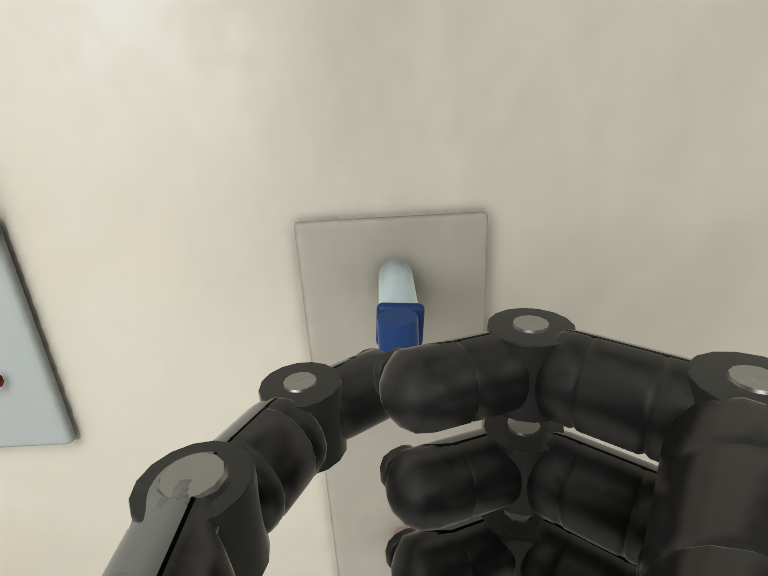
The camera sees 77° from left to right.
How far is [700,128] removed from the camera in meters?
0.235

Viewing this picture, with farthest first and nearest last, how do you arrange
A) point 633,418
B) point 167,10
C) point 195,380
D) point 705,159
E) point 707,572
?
1. point 195,380
2. point 705,159
3. point 167,10
4. point 633,418
5. point 707,572

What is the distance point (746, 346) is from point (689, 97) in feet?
0.493

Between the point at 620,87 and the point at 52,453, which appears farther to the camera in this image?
the point at 52,453

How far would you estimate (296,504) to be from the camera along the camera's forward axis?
0.323 metres

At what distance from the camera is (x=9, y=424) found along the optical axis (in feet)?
0.941

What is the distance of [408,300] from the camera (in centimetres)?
20.7

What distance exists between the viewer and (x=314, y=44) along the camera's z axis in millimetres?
220

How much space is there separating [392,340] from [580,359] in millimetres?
107

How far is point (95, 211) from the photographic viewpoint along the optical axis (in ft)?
0.812

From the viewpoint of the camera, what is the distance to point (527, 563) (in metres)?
0.100

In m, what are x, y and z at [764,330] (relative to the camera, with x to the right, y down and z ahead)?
(0.219, 0.024, 0.277)

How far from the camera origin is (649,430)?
7.3cm

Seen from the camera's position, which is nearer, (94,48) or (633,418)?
(633,418)

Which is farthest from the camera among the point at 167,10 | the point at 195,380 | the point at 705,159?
the point at 195,380

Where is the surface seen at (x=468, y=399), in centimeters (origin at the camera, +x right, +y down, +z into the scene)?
(1.4, 1.9, 8.1)

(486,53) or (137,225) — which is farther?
(137,225)

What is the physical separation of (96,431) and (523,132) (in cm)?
30.3

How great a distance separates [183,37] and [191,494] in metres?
0.210

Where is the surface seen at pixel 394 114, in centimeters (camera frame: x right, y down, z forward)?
(0.5, -8.3, 23.1)

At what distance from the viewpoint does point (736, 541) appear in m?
0.046

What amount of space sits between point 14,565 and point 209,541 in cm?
38.9

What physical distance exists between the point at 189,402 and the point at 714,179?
1.032 feet
